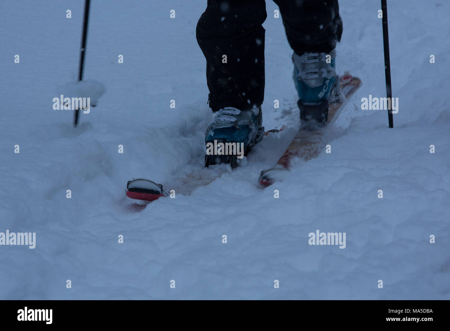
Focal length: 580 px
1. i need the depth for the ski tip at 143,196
1.83m
